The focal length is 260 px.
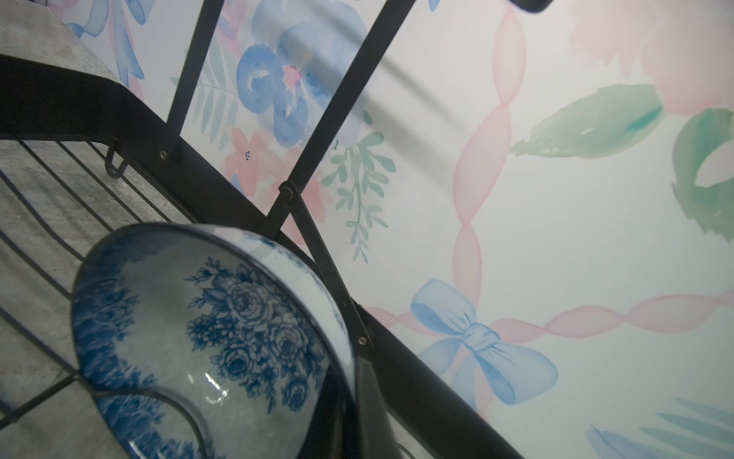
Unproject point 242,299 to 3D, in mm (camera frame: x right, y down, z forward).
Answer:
(-53, 33, 129)

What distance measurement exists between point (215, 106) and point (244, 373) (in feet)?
0.92

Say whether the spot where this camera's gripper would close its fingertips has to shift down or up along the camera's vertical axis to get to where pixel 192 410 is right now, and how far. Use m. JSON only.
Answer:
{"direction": "down", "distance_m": 0.030}

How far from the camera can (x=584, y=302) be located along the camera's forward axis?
0.22 m

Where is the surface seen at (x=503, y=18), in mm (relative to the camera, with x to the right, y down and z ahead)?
(120, -151, 196)

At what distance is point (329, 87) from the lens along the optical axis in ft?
0.82

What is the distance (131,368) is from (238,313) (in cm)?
4.9

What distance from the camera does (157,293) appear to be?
117 mm

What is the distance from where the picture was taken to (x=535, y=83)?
0.20m

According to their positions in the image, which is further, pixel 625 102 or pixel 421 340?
pixel 421 340

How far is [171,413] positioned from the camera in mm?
119

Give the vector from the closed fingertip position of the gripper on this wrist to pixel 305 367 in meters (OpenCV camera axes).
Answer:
(-0.019, 0.010, 0.026)

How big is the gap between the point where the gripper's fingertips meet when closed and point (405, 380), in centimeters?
10.1

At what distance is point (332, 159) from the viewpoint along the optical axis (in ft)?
0.87

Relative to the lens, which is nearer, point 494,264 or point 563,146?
point 563,146

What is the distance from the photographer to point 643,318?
0.673ft

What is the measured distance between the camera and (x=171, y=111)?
0.586ft

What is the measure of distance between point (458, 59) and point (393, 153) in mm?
87

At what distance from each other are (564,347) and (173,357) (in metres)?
0.30

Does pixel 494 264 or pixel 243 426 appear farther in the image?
pixel 494 264

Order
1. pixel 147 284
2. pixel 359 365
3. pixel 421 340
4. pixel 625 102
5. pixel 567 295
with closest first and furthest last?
1. pixel 359 365
2. pixel 147 284
3. pixel 625 102
4. pixel 567 295
5. pixel 421 340

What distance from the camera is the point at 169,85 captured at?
0.31 m

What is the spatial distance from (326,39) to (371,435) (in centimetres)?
28.2

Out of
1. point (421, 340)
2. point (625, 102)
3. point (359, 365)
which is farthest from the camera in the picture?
point (421, 340)

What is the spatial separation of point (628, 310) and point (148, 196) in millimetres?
403

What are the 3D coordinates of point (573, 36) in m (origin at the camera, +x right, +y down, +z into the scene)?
(0.164, -0.131, 0.185)

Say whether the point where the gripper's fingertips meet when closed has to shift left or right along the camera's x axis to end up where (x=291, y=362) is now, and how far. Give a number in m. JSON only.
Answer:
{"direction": "left", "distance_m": 0.026}
